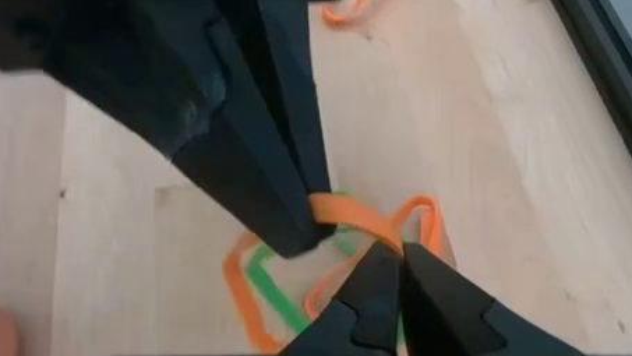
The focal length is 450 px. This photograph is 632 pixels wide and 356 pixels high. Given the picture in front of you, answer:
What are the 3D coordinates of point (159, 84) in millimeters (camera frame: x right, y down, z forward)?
(-32, -19, 96)

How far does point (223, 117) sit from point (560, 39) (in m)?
0.258

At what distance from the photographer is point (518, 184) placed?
0.750ft

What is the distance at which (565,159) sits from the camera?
0.234 meters

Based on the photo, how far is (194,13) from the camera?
8.9 centimetres

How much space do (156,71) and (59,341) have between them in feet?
0.553

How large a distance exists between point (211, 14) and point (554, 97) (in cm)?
22.7

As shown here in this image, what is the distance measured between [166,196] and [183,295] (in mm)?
52

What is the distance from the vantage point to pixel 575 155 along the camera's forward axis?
0.769 feet

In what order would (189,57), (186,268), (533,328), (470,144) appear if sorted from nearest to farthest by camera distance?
(533,328), (189,57), (186,268), (470,144)

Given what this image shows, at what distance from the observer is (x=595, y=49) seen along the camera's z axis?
0.251m

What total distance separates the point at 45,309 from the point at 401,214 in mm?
171

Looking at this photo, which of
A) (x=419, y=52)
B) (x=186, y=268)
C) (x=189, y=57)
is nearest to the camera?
(x=189, y=57)

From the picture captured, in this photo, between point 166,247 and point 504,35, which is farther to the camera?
point 504,35

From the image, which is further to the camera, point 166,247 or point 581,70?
point 581,70

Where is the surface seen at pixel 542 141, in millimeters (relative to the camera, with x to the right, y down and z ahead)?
(125, -20, 239)

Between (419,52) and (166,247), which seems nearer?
(166,247)

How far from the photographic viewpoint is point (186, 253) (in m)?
0.223

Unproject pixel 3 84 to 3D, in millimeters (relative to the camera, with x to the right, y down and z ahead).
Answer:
(-177, -53, 273)

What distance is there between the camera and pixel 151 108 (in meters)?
0.102

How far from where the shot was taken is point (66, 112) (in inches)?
10.31

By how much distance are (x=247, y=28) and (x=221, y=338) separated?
0.487 feet

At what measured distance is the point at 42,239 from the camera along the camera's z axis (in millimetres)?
230
